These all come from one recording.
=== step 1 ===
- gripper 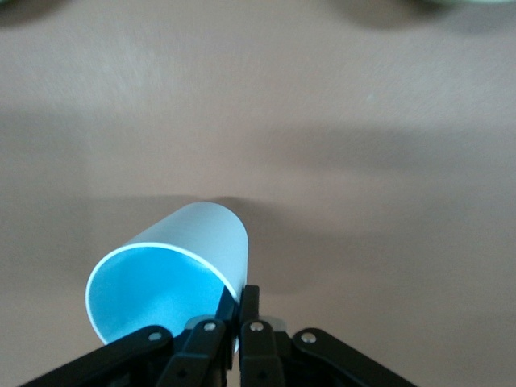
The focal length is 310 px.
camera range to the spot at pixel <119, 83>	8.5 in
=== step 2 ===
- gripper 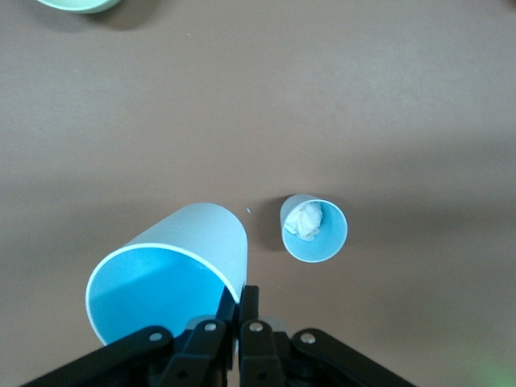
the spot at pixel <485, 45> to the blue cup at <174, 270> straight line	18.9 in
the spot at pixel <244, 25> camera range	15.0 in
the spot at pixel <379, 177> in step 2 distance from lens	17.3 in
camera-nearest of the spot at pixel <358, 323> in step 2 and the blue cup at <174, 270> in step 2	the blue cup at <174, 270> in step 2
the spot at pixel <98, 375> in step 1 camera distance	3.7 in
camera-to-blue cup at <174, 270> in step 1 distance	9.0 in
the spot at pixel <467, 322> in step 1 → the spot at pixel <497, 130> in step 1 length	6.6 in
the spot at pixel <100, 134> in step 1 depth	8.8 in
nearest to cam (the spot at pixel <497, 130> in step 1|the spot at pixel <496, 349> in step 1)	the spot at pixel <497, 130> in step 1
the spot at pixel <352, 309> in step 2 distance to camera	19.0 in
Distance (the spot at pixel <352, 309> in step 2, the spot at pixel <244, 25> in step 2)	16.9 in
